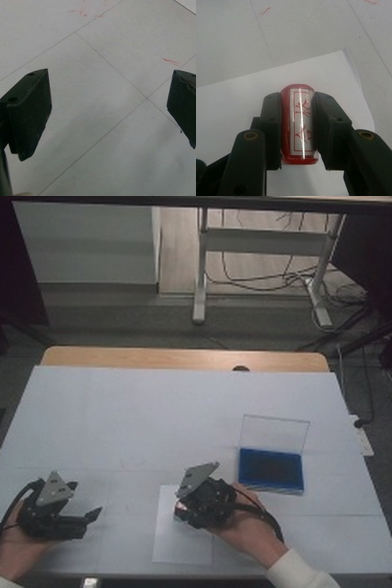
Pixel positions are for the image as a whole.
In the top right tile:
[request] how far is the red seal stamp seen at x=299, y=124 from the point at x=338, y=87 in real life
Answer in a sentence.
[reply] The distance is about 72 millimetres.
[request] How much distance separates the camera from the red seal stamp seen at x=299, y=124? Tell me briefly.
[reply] Approximately 88 millimetres.
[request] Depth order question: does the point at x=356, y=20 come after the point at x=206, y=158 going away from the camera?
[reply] yes
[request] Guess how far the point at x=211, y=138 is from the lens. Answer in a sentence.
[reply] It's 125 millimetres away.
